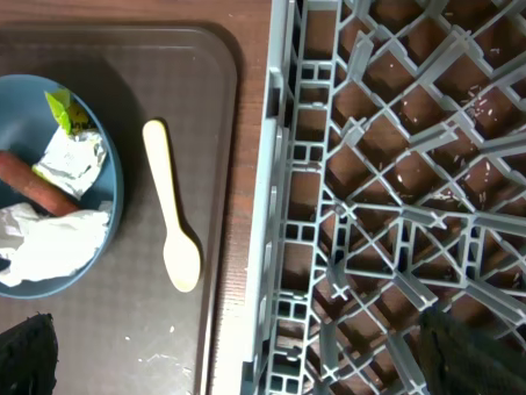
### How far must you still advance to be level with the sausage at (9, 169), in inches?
10.6

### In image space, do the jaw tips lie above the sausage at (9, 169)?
no

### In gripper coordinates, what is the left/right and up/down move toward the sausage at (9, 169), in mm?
left by 214; down by 45

